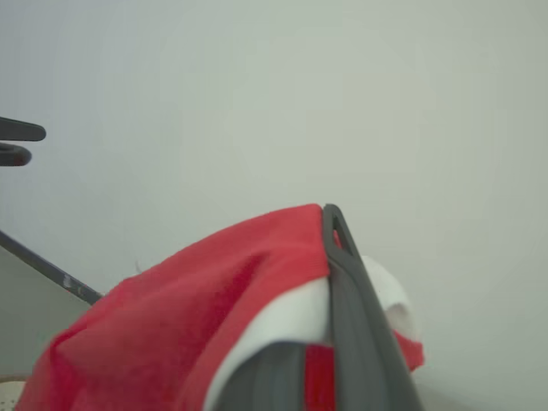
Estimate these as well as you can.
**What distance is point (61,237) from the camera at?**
About 75.9 centimeters from the camera.

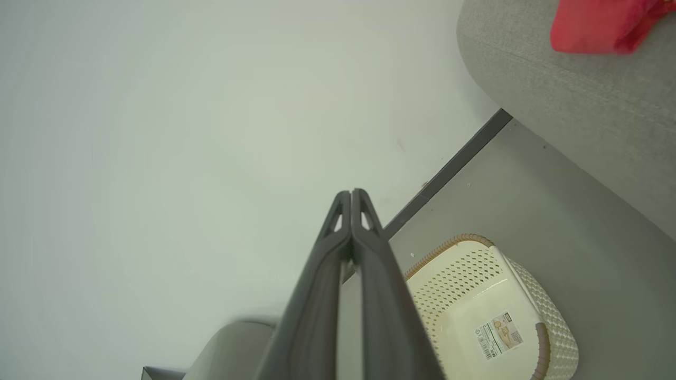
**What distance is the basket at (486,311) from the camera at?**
About 48.7 centimeters from the camera.

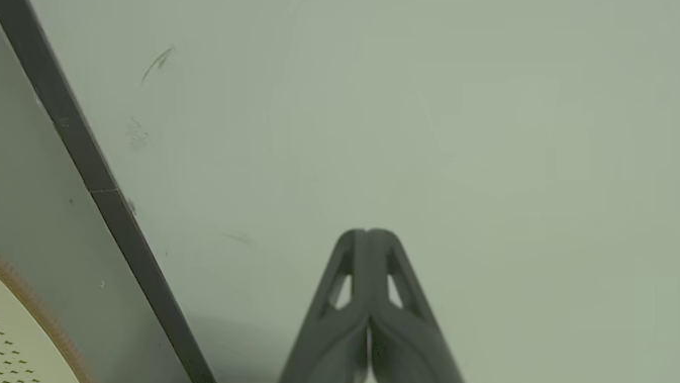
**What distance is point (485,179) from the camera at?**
About 58.9 centimeters from the camera.

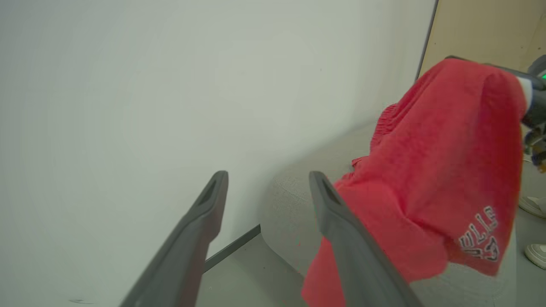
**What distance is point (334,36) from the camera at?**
About 70.5 centimeters from the camera.

